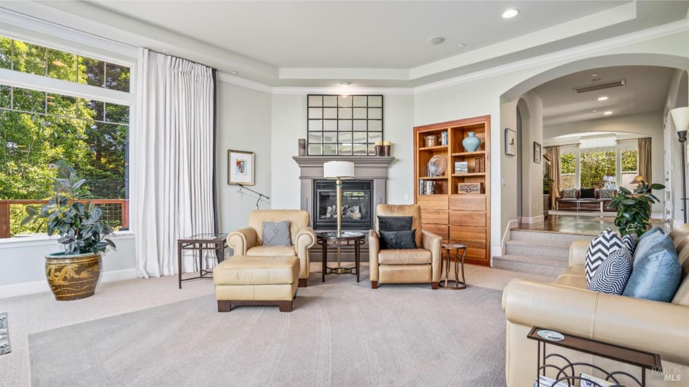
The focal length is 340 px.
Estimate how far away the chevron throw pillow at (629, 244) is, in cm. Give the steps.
Endpoints: (633, 233), (633, 255)
Real size ≈ 15.8 cm
Size in the image = 255 - 233 = 22 px
Depth = focal length · real size / size in the image = 340 · 15.8 / 22 = 244.2 cm
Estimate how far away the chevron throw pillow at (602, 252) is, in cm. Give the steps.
Endpoints: (584, 274), (621, 238)
Real size ≈ 37.4 cm
Size in the image = √((621 - 584)² + (274 - 238)²) = 52 px
Depth = focal length · real size / size in the image = 340 · 37.4 / 52 = 244.5 cm
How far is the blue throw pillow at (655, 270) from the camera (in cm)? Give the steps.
Endpoints: (660, 230), (640, 298)
Real size ≈ 32.4 cm
Size in the image = √((660 - 640)² + (298 - 230)²) = 71 px
Depth = focal length · real size / size in the image = 340 · 32.4 / 71 = 155.2 cm
